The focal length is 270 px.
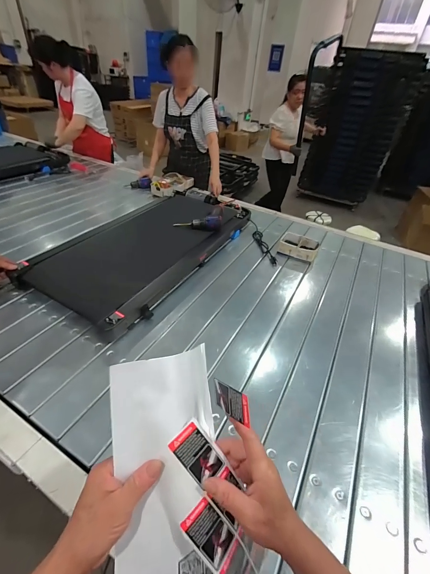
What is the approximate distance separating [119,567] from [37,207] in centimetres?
175.0

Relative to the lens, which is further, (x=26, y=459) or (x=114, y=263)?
(x=114, y=263)

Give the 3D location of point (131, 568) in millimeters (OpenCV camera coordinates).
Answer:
(-84, 283, 272)

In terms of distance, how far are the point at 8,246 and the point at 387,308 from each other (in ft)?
5.511

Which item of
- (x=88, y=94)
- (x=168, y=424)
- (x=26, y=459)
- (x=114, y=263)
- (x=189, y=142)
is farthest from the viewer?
(x=88, y=94)

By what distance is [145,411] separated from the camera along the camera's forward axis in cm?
28.4

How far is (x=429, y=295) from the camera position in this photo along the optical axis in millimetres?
1108

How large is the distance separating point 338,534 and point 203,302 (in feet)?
2.331

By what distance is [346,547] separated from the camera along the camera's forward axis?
0.511m

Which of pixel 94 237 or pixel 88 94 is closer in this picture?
pixel 94 237

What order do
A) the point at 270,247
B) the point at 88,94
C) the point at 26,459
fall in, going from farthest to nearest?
1. the point at 88,94
2. the point at 270,247
3. the point at 26,459

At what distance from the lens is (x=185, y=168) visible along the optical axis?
6.421ft

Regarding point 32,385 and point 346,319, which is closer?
point 32,385

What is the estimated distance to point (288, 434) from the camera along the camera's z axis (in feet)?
2.150

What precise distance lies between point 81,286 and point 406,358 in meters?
1.195

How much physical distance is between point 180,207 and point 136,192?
70.7 cm

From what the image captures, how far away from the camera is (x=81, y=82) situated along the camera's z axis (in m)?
2.062

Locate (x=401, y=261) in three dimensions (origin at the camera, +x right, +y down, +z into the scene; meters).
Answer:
(0.992, -0.136, 1.434)

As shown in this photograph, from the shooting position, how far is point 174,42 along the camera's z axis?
1.587 metres

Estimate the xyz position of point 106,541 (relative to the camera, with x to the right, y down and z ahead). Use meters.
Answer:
(-0.096, 0.226, 0.240)

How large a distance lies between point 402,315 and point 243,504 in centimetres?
108.2

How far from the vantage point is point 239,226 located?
1.410 m

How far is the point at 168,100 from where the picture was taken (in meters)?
1.804
